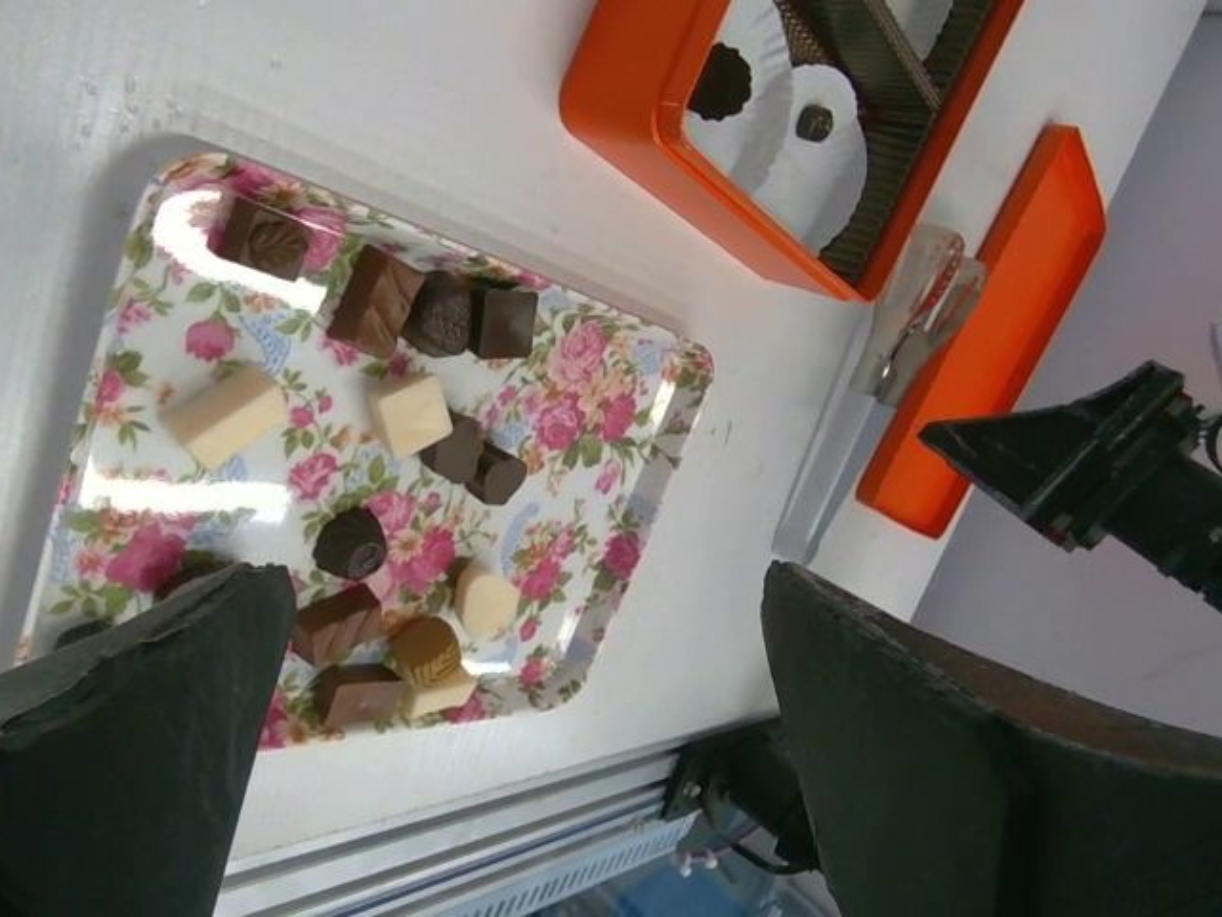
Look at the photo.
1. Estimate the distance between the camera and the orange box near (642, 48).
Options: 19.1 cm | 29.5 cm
29.5 cm
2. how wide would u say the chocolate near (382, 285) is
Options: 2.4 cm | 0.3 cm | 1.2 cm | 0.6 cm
2.4 cm
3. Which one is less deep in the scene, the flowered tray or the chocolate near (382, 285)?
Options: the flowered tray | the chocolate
the chocolate
